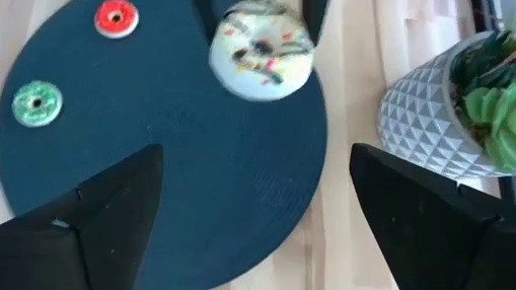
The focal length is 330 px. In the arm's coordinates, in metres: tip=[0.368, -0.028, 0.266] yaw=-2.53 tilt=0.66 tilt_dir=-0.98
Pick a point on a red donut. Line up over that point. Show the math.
Red donut: pixel (117, 15)
Going straight down, the gripper lands at: (238, 194)
Gap right in the image: about -0.148 m
Gap up in the image: about 0.209 m
Image right, in the arm's axes = (cos(yaw), sin(yaw)) = (cos(-2.53), sin(-2.53)) = (-0.819, -0.574)
Image up, in the arm's axes = (-sin(yaw), cos(yaw)) = (0.574, -0.819)
Move = gap right * image right + gap up * image up = -0.148 * (-0.819, -0.574) + 0.209 * (0.574, -0.819) = (0.241, -0.086) m
New position = tip + move = (0.368, -0.028) + (0.241, -0.086) = (0.609, -0.114) m
Distance to move = sqrt(0.241^2 + (-0.086)^2) = 0.256 m
Lined up to begin with (within 0.02 m)? 0.256 >= 0.02, so no
